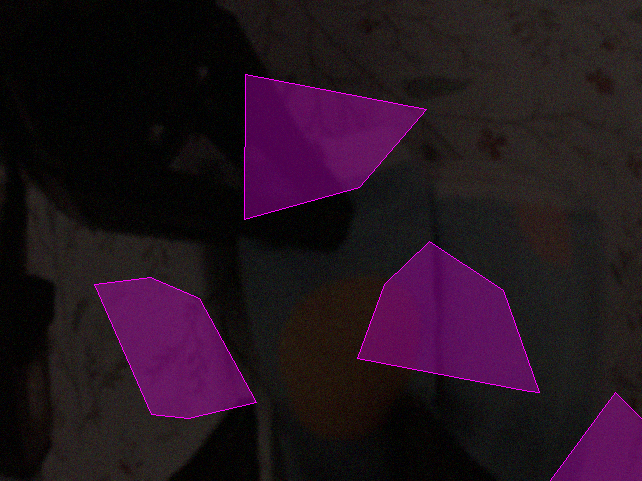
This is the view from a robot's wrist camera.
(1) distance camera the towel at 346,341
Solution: ~3.6 inches
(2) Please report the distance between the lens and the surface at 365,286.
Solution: ~3.9 inches
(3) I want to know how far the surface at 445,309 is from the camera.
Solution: ~4.0 inches
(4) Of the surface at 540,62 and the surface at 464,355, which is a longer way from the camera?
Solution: the surface at 540,62
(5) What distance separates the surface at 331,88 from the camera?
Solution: ~5.8 inches
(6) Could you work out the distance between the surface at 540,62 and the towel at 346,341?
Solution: ~6.1 inches
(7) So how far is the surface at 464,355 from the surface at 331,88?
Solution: ~4.9 inches
